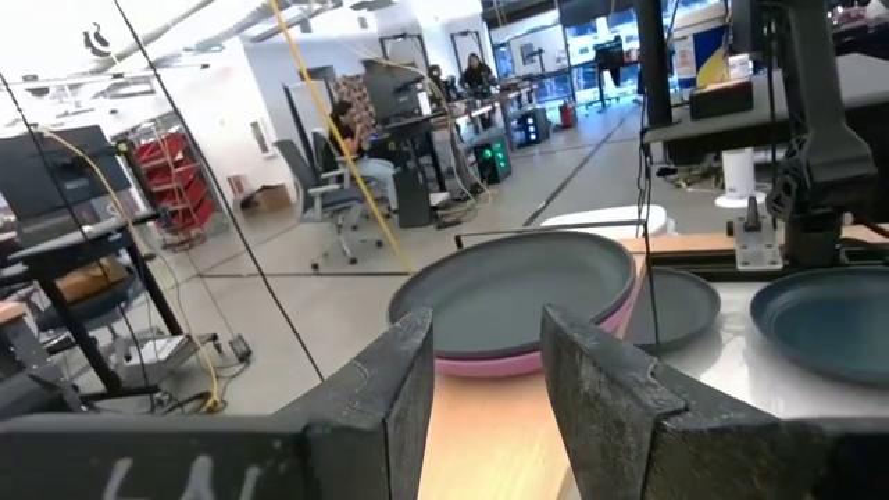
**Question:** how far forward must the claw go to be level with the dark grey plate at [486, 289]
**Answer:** 28.9 cm

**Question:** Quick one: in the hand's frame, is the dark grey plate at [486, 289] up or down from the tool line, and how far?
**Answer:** down: 12.0 cm

